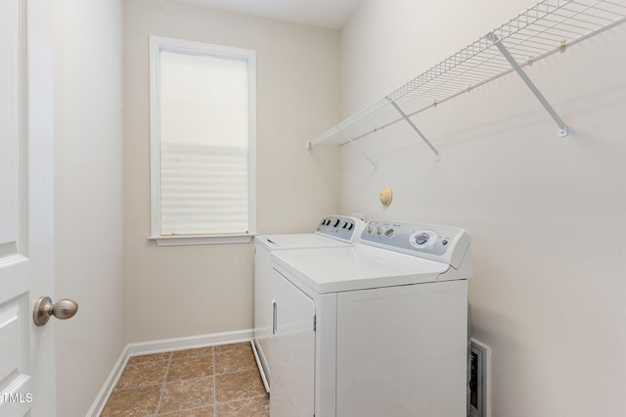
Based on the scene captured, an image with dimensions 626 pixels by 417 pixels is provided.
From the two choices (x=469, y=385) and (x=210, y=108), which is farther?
(x=210, y=108)

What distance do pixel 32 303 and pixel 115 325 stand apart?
63.8 inches

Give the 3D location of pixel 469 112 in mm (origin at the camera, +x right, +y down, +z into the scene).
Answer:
(718, -441, 1337)

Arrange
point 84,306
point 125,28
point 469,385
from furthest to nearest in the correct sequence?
1. point 125,28
2. point 84,306
3. point 469,385

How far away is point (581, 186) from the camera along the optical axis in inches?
36.4

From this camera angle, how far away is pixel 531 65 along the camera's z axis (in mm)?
1068

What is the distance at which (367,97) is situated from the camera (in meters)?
2.26

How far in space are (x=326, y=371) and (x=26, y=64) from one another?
115 centimetres

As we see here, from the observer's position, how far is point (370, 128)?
6.98 feet

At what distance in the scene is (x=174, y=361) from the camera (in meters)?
2.20

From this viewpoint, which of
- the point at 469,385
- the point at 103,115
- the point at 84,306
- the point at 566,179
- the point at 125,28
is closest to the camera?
the point at 566,179

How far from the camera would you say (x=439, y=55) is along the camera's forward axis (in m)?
1.51

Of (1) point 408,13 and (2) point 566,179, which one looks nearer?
(2) point 566,179

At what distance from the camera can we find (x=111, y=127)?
196 centimetres

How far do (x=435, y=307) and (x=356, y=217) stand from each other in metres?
1.18

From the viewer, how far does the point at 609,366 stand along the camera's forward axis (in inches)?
33.9

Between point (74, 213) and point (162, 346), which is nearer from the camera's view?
point (74, 213)

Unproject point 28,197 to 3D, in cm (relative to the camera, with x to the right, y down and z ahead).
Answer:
(-66, -3, 68)

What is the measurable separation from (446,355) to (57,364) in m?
1.58

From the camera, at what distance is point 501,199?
1.19 meters

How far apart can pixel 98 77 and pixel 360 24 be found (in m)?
1.90

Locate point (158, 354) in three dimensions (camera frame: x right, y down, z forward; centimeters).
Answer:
(-121, 114, 229)

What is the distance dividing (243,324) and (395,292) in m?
1.90
